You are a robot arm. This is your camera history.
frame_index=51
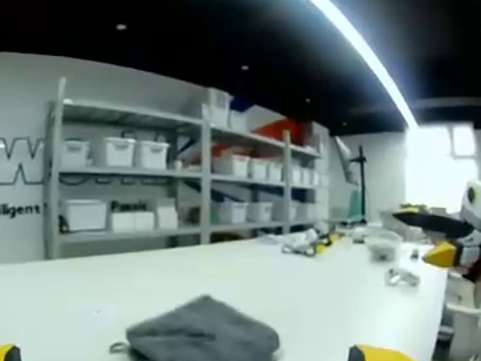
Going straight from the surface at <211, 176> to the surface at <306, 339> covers 2.72 m.
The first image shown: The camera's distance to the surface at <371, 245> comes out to 1.16 m.
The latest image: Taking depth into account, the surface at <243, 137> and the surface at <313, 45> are 1.55 m apart.
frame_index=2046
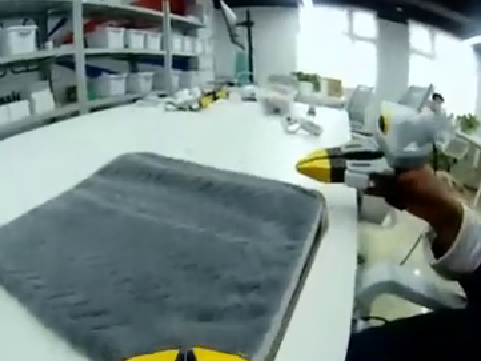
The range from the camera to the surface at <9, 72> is 2.00 m.
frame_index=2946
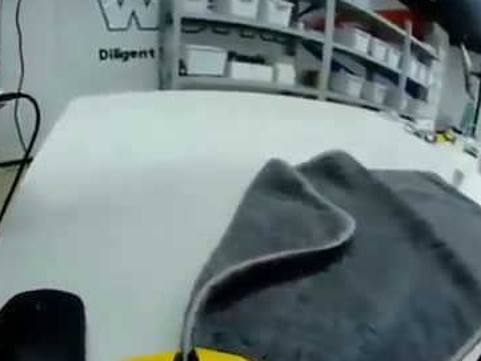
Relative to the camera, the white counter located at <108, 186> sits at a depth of 0.31 m.
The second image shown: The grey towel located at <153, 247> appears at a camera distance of 0.26 m.
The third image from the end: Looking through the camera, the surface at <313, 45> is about 3.21 m away.
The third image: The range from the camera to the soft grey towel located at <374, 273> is 0.22 m.
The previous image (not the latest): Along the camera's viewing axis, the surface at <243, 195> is 0.37 m out.
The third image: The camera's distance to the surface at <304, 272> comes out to 0.21 m.
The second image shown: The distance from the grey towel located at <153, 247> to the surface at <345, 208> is 0.28 m.
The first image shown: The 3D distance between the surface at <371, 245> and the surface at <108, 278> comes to 1.08 m.
